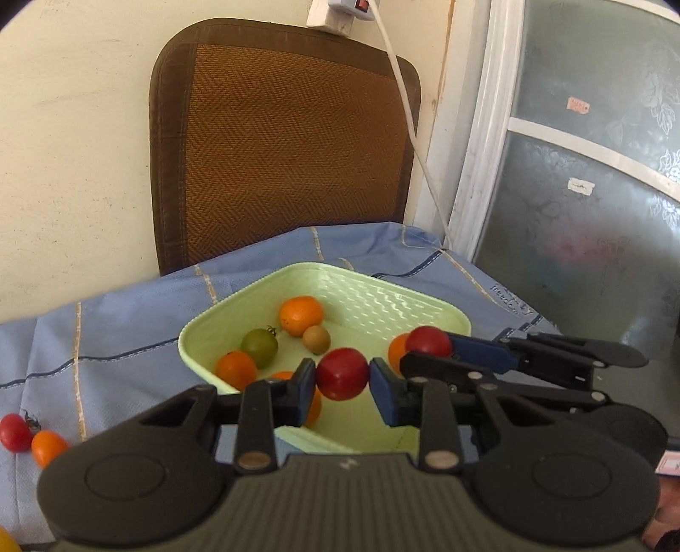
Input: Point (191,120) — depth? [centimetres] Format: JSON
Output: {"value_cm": 25.1}
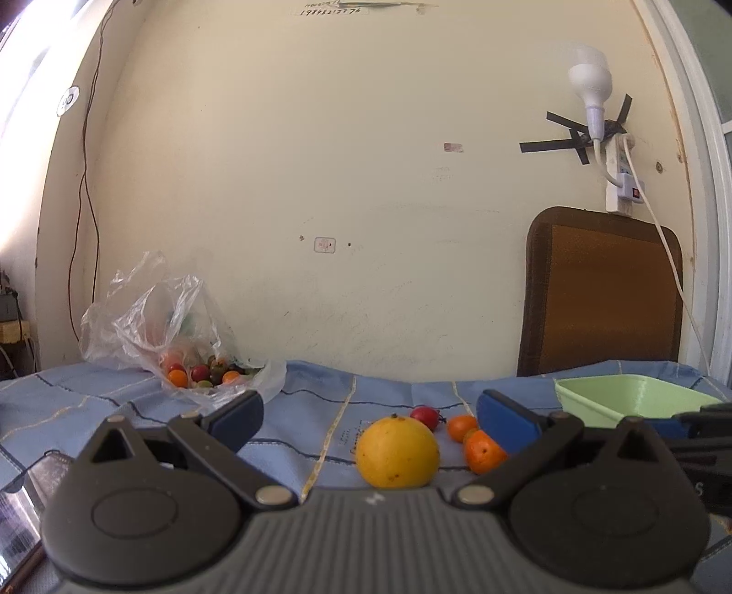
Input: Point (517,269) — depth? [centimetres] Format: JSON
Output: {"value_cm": 52.0}
